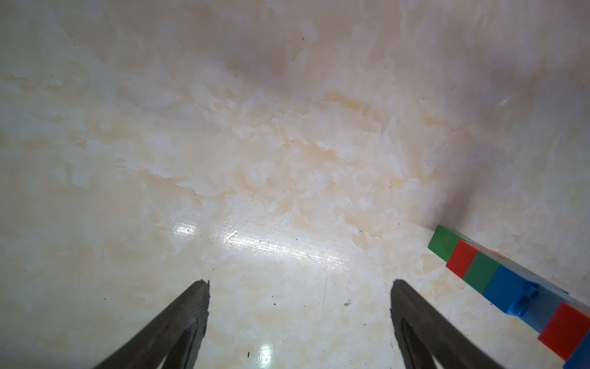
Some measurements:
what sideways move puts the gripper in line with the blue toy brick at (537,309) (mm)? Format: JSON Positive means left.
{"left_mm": -190}

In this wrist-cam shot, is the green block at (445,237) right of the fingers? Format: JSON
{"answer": true}

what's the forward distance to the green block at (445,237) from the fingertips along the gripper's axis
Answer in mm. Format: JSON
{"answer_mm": 125}

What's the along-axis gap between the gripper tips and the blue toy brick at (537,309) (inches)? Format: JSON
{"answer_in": 1.5}

